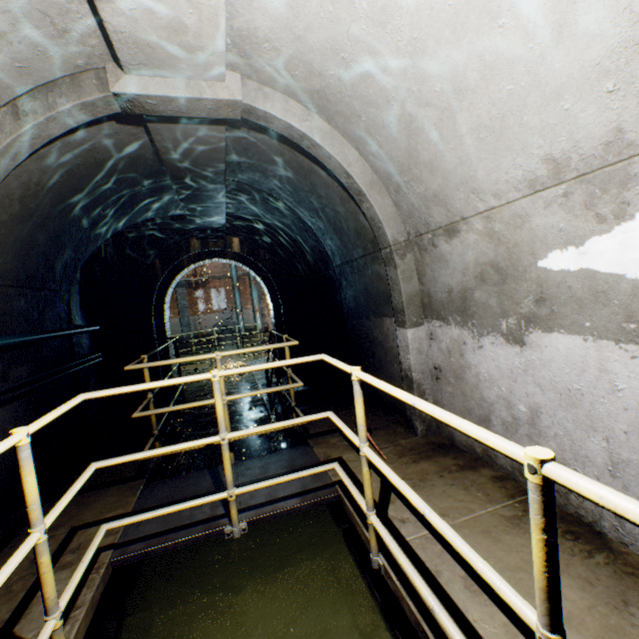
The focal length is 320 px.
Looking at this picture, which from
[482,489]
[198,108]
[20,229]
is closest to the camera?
[482,489]

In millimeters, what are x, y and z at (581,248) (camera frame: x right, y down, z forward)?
(1578, -430, 1924)

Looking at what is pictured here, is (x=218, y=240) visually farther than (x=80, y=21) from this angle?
Yes

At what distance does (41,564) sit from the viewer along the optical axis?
158 centimetres

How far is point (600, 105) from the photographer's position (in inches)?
63.3

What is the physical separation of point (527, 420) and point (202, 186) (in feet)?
17.7

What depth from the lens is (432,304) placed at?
11.2ft

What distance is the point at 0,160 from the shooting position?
256cm

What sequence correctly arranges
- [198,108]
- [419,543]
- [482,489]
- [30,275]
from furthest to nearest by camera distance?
[30,275] → [198,108] → [482,489] → [419,543]

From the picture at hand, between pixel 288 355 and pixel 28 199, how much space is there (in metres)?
3.38

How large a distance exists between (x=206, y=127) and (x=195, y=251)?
631cm

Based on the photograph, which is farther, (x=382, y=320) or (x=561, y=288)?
(x=382, y=320)

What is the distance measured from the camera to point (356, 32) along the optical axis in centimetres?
222

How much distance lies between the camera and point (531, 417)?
8.09 ft

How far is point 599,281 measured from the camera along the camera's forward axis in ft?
6.14

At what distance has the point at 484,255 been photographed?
2.62 metres

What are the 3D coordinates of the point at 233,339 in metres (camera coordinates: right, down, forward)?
(-6.25, 1.48, 23.11)

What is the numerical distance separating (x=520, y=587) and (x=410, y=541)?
0.64 meters

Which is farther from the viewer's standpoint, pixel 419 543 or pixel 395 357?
pixel 395 357

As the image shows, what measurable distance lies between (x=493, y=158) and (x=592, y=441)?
200 cm

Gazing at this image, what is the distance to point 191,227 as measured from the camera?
305 inches

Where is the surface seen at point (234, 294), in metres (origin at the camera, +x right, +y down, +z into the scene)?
(-6.40, -1.91, 23.95)

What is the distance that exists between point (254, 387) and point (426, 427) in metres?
7.63
